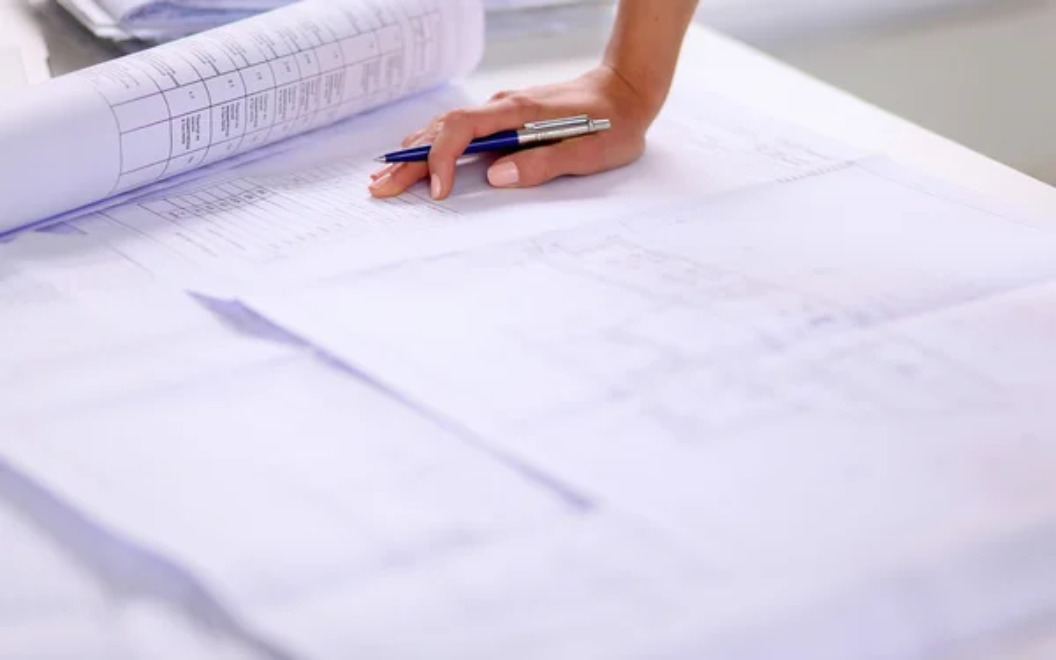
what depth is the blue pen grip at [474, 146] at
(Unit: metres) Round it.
1.05
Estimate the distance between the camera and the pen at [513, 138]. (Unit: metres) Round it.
1.05
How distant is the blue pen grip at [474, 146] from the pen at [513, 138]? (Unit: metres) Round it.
0.02
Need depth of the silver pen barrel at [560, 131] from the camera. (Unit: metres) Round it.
1.06
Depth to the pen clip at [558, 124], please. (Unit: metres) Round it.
1.06
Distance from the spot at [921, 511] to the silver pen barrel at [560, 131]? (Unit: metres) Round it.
0.35
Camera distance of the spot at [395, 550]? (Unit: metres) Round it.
0.76
